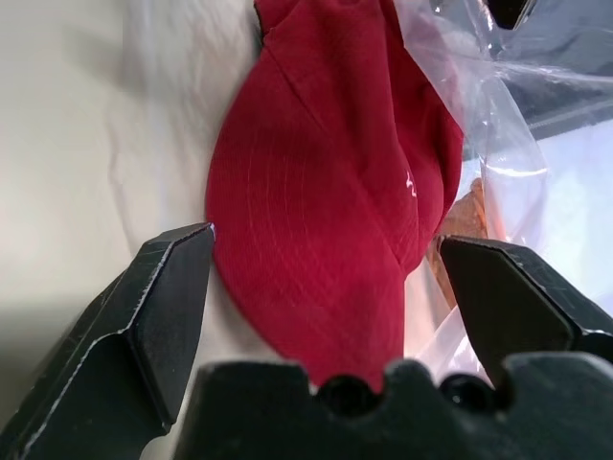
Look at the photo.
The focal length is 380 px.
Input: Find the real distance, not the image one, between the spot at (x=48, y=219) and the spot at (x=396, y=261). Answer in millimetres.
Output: 133 mm.
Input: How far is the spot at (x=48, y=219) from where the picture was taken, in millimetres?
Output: 87 mm.
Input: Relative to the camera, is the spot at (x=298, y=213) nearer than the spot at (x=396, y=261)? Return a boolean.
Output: True
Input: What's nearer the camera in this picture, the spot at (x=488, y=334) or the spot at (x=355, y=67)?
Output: The spot at (x=488, y=334).
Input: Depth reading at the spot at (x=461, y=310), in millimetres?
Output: 95 mm.
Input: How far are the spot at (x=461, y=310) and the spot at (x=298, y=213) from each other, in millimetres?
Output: 73 mm.
